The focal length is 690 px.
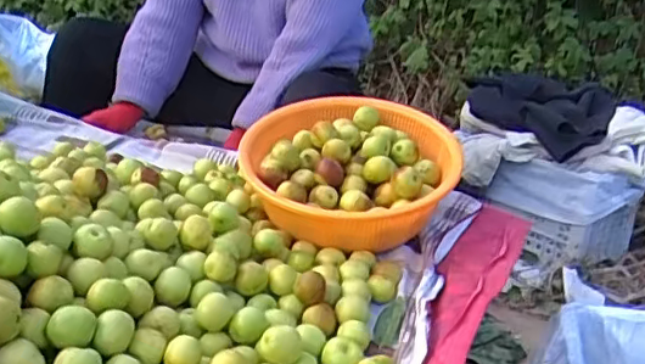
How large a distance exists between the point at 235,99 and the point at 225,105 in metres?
0.034

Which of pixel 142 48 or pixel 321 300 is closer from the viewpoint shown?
pixel 321 300

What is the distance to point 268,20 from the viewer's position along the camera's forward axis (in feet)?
4.252

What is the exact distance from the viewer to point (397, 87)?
2311mm

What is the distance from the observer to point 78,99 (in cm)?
135.6

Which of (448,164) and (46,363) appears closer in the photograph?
(46,363)

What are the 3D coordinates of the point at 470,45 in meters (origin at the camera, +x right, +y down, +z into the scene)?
(0.475, -0.438, 2.178)

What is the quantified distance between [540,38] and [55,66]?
1.421 metres

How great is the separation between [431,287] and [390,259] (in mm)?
72

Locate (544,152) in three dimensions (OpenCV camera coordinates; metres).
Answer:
(0.509, -0.067, 1.554)

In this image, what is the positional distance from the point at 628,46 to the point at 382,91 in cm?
79.0

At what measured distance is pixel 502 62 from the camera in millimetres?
2144

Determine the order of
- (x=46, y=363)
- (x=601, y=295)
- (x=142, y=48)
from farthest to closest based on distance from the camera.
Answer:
(x=601, y=295) > (x=142, y=48) > (x=46, y=363)

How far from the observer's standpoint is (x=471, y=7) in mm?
2133

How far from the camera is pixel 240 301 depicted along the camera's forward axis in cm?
66.4

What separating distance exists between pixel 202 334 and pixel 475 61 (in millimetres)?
1727

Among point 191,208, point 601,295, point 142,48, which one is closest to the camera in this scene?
point 191,208

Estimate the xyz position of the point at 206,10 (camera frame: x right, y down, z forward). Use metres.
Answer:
(-0.229, -0.338, 1.357)

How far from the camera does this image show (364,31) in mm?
1474

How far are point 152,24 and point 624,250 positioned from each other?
3.900 ft

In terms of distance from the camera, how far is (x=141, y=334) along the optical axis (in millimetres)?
576

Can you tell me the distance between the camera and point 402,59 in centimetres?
218.5
